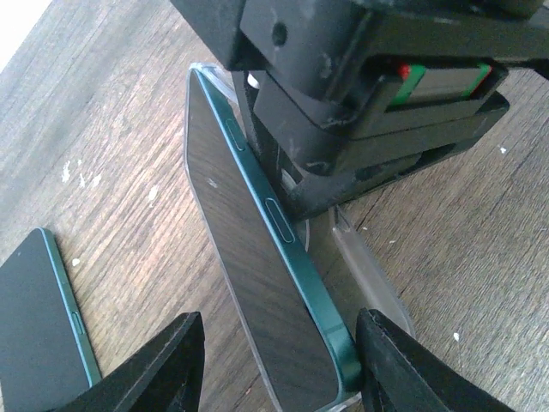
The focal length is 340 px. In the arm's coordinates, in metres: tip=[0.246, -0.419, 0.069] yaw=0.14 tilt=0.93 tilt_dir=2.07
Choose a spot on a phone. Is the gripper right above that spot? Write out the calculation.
Phone: at (48, 365)
Spot straight below the gripper: (287, 332)
Error right in the image ≈ -0.180 m
Error up in the image ≈ -0.011 m
Image right, in the arm's axes = (cos(yaw), sin(yaw)) = (cos(0.14), sin(0.14)) = (0.990, 0.140)
Image up, in the arm's axes = (-sin(yaw), cos(yaw)) = (-0.140, 0.990)
Move = error right × image right + error up × image up = -0.180 × (0.990, 0.140) + (-0.011) × (-0.140, 0.990) = (-0.177, -0.036) m
Target = tip + move = (0.246, -0.419) + (-0.177, -0.036) = (0.069, -0.455) m
Length of the move = √((-0.177)² + (-0.036)²) = 0.181 m
Lined up (within 0.02 m)? 0.181 ≥ 0.02, so no
